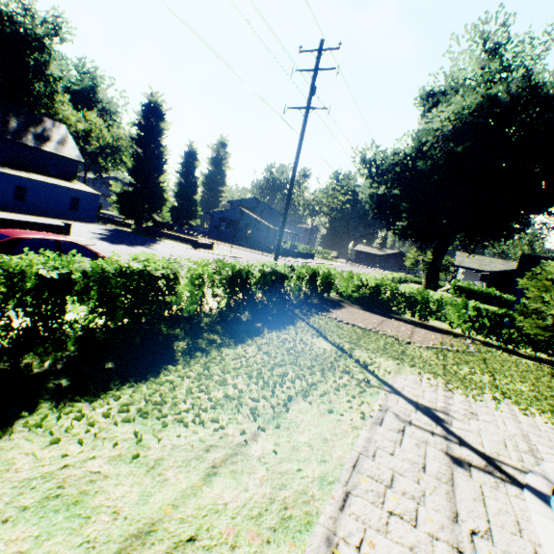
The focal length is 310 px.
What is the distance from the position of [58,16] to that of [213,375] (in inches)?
2268

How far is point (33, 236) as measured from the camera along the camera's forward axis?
8112mm

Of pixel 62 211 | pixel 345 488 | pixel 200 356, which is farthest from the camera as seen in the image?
pixel 62 211

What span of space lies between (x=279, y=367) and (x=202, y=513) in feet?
13.4

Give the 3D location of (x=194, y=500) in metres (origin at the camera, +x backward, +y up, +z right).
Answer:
(-3.34, -2.41, -0.89)

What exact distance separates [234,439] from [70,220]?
37.7m

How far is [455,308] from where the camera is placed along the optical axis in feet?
51.8

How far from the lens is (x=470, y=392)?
810 cm

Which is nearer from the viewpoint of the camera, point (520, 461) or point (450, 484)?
point (450, 484)

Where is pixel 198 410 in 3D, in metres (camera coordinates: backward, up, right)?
(-4.91, -2.12, -1.23)

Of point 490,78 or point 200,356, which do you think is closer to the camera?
point 200,356

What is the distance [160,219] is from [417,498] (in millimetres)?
37635

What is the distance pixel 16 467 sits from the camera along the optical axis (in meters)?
3.31

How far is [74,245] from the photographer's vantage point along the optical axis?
8973mm

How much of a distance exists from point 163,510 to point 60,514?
91cm

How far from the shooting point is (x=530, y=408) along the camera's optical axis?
7.89 m

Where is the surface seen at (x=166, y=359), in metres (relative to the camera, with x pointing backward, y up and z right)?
(-6.34, -1.70, -2.26)

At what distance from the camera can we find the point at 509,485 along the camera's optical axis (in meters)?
4.64

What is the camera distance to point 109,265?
599 centimetres

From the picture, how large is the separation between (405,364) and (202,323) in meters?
6.22

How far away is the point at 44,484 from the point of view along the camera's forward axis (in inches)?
126

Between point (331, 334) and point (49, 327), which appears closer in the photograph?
point (49, 327)

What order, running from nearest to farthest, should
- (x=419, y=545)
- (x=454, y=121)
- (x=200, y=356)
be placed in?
(x=419, y=545)
(x=200, y=356)
(x=454, y=121)
